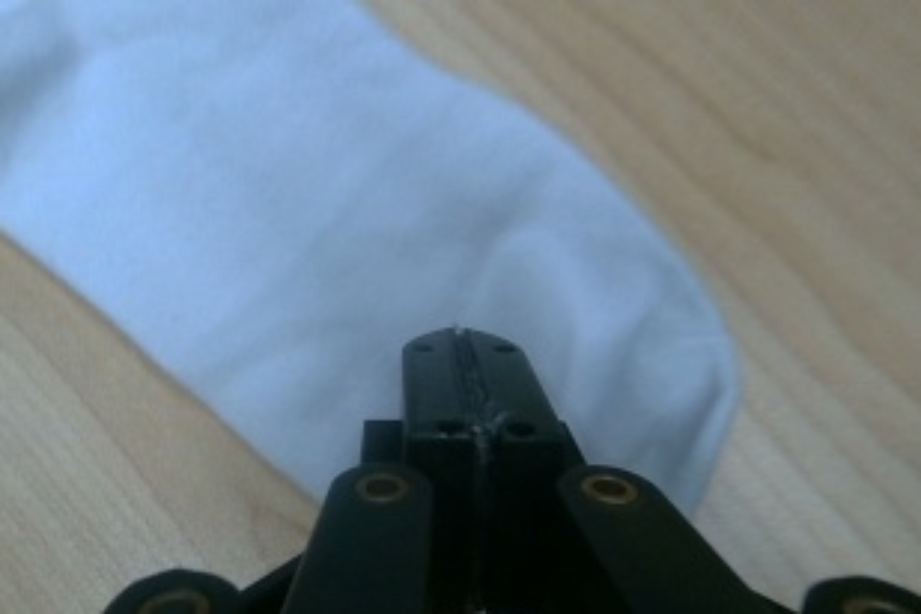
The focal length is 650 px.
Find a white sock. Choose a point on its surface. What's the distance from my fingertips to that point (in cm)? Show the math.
Where the fingertips would meet: at (443, 395), depth ≈ 11.2 cm
White sock: at (293, 201), depth ≈ 12.8 cm
Forward = object depth - fingertip depth = 12.8 - 11.2 = 1.6 cm
Right of the fingertips ≈ -2.8 cm
Down from the fingertips ≈ -3.7 cm
Straight-line distance = sqrt(forward^2 + right^2 + down^2) = sqrt(1.6^2 + (-2.8)^2 + (-3.7)^2) = 4.9 cm
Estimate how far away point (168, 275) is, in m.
0.12
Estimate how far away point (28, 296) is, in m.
0.12
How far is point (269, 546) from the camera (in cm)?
11.5
